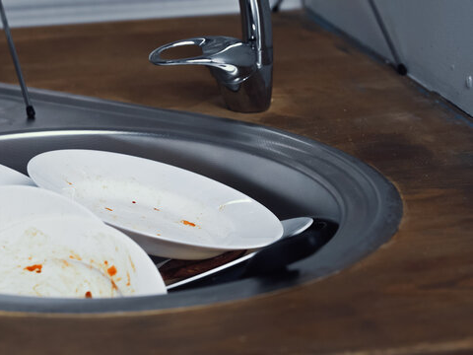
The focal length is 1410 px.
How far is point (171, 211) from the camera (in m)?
1.378
